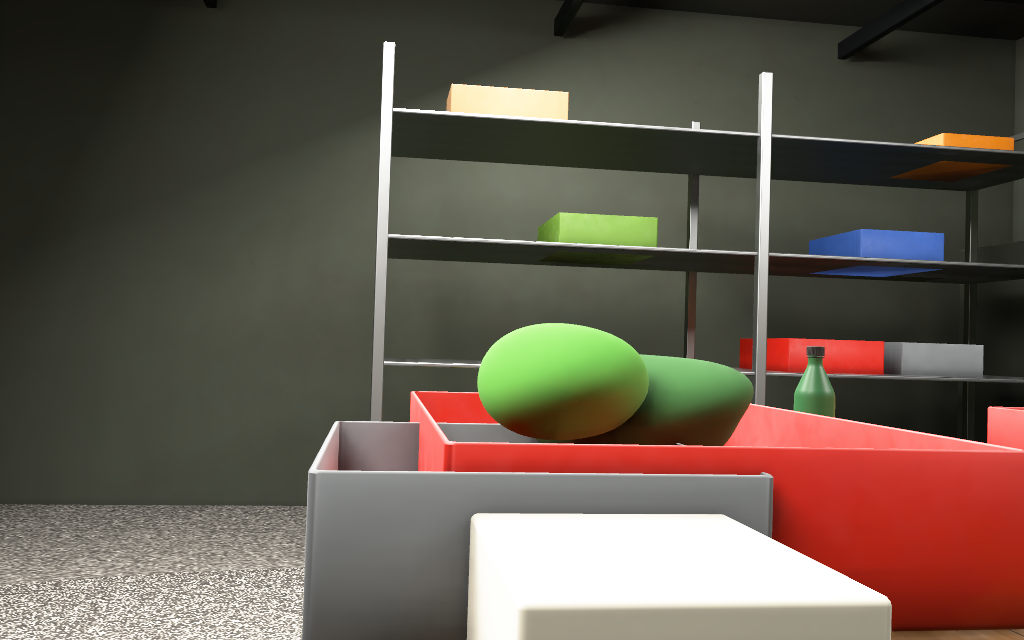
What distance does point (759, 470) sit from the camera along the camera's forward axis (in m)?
0.728

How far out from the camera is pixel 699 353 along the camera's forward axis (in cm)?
583.9

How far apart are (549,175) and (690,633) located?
211.54 inches

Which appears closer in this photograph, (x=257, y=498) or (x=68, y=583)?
(x=68, y=583)

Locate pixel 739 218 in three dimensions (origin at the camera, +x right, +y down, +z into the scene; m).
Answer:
(1.480, -0.660, 5.900)

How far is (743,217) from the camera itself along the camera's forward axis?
5904 millimetres

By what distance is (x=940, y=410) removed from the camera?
607.6 cm

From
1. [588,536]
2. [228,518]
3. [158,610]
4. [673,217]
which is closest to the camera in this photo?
[588,536]

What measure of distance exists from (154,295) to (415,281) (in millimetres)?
1537

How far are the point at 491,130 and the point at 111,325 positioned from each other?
266.8cm

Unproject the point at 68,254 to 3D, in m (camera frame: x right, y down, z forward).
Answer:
(-2.588, -0.382, 5.293)

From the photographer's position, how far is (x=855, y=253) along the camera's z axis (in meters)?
4.502

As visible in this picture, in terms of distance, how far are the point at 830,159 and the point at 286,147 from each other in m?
3.118

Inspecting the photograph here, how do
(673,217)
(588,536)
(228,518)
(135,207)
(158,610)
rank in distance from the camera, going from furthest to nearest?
(673,217) > (135,207) > (228,518) > (158,610) > (588,536)

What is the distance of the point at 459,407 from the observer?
4.620ft

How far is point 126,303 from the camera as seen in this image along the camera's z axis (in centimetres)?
533.3

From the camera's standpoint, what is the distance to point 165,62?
5.397 metres

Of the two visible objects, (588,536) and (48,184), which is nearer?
(588,536)

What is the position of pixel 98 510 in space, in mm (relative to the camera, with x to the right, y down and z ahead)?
(-2334, 1075, 5121)

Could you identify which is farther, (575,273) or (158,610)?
(575,273)

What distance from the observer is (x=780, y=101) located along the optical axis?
234.62 inches

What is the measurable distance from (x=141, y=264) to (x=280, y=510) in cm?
166.4

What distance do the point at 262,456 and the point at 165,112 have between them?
2.127 m
